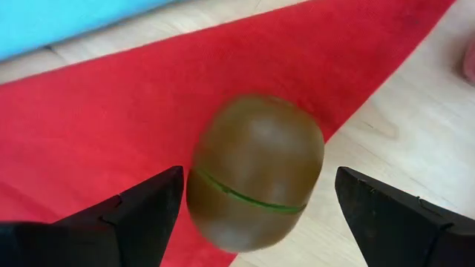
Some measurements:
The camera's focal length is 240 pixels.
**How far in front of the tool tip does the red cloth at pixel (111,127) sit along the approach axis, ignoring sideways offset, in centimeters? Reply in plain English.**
Moving straight along its axis, the tool tip reaches the level of the red cloth at pixel (111,127) after 2 cm.

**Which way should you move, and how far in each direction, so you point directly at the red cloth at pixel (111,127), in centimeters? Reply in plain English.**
The horizontal and vertical correction to target the red cloth at pixel (111,127) is 8 cm to the left and 2 cm up.

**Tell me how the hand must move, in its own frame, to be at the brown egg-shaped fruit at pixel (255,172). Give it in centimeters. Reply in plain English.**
The end effector reaches the brown egg-shaped fruit at pixel (255,172) with its fingertips after moving 0 cm to the left, 2 cm up and 2 cm back.

